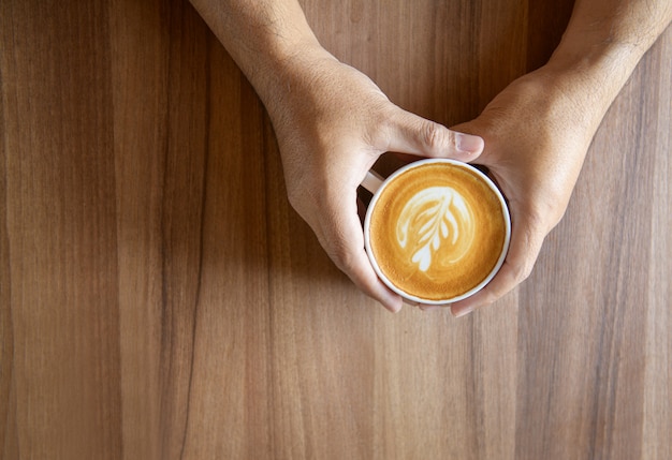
(1) Depth reading at the white ceramic cup located at column 377, row 191? Use a full sentence.
Solution: Looking through the camera, the white ceramic cup located at column 377, row 191 is about 0.51 m away.
(2) distance camera the surface at column 633, row 145
Use a full sentence.
Solution: In camera coordinates, the surface at column 633, row 145 has a depth of 0.57 m.
(3) So how far is the white ceramic cup located at column 377, row 191 from the coffee cup located at column 436, row 231? Use a full sentence.
Solution: The Euclidean distance from the white ceramic cup located at column 377, row 191 to the coffee cup located at column 436, row 231 measures 0.04 m.
(4) distance camera the coffee cup located at column 436, row 231
Use a full sentence.
Solution: Looking through the camera, the coffee cup located at column 436, row 231 is about 0.51 m away.
(5) camera to the surface at column 632, row 113 distance pls
Use a full sentence.
Solution: Along the camera's viewing axis, the surface at column 632, row 113 is 0.57 m out.
(6) What's the camera's distance to the surface at column 141, row 227? Use a full sentence.
Solution: The photo places the surface at column 141, row 227 at a depth of 0.58 m.
(7) Does the surface at column 140, row 198 lie beyond 1 m of the camera? Reply YES or NO.
Solution: NO
